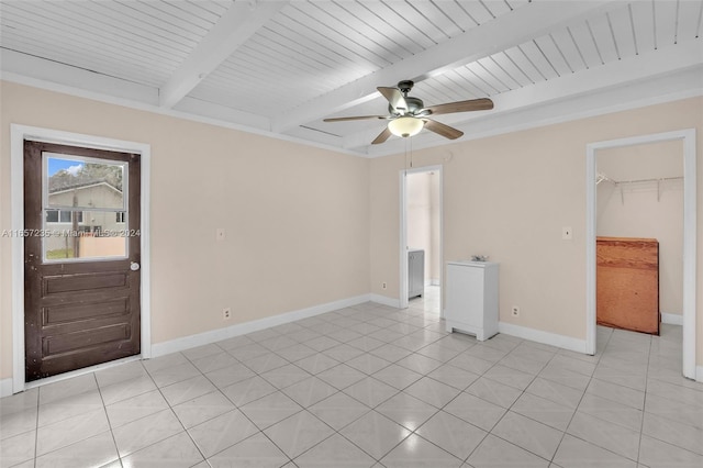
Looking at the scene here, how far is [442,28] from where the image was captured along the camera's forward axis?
7.51ft

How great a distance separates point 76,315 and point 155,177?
1439 mm

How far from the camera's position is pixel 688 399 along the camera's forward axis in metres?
2.47

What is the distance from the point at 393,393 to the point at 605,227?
4135mm

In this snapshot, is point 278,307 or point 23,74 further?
point 278,307

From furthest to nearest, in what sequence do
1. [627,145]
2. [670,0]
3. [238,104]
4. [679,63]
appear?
[238,104], [627,145], [679,63], [670,0]

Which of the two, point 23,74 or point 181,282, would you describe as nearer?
point 23,74

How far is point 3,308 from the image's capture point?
2.56m

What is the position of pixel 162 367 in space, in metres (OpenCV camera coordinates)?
(-1.78, 1.25, 3.08)

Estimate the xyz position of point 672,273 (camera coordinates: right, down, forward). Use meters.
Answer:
(4.16, 0.50, 4.25)

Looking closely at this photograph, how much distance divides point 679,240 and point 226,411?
5.49m

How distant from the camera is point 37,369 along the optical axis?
9.07 ft

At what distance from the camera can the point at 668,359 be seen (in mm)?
3180

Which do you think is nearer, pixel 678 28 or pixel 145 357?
pixel 678 28

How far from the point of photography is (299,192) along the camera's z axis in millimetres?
4535

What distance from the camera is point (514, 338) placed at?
3830 mm

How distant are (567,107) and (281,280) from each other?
386cm

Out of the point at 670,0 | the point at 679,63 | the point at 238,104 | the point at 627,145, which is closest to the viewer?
the point at 670,0

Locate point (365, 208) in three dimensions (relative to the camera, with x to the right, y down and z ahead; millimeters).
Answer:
(231, -434, 5520)

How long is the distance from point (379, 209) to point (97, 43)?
12.9ft

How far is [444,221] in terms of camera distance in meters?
4.56

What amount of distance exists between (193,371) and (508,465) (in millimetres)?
2584

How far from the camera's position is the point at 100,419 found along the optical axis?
2271mm
